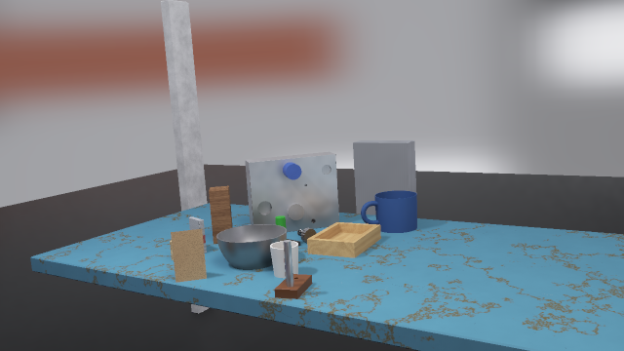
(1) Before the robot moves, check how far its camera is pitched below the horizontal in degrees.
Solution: 9°.
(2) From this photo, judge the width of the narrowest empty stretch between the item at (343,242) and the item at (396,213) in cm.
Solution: 2.8 centimeters.
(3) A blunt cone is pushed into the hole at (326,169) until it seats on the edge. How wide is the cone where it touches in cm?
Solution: 2.0 centimeters.
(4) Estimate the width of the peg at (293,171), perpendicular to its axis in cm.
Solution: 3.2 centimeters.
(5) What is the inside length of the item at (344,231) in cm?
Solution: 10.8 centimeters.
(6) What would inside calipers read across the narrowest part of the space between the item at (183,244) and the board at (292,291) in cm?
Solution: 14.2 centimeters.
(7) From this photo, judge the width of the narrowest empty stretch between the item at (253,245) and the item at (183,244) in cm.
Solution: 3.1 centimeters.
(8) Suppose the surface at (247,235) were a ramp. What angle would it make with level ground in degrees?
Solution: 74°.
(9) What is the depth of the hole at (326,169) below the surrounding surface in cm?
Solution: 0.6 centimeters.
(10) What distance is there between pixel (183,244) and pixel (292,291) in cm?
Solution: 20.7 centimeters.
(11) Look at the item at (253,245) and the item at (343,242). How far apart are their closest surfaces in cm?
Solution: 4.1 centimeters.
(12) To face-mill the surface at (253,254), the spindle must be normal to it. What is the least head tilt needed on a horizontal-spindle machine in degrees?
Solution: 20°.
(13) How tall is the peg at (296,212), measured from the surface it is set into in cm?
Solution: 1.1 centimeters.
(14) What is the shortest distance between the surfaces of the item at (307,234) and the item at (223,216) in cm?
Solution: 12.8 centimeters.
